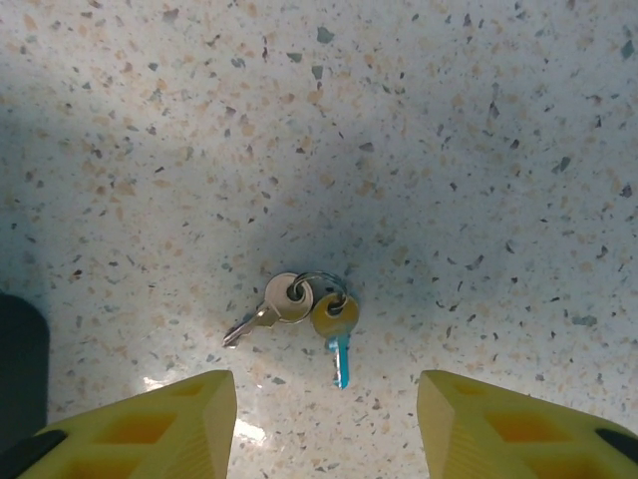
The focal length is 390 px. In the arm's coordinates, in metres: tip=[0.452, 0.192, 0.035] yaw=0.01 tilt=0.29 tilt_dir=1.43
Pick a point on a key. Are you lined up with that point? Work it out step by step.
Key: at (304, 304)
Going straight down, the gripper lands at: (322, 349)
Error right in the image ≈ -0.005 m
Error up in the image ≈ 0.014 m
Image right, in the arm's axes = (cos(yaw), sin(yaw)) = (cos(0.01), sin(0.01)) = (1.000, 0.010)
Image up, in the arm's axes = (-sin(yaw), cos(yaw)) = (-0.010, 1.000)
Move = error right · image right + error up · image up = -0.005 · (1.000, 0.010) + 0.014 · (-0.010, 1.000) = (-0.005, 0.014) m
New position = tip + move = (0.452, 0.192) + (-0.005, 0.014) = (0.447, 0.206) m
Length of the move = √((-0.005)² + 0.014²) = 0.015 m
Lined up (within 0.02 m)? 0.015 < 0.02, so yes
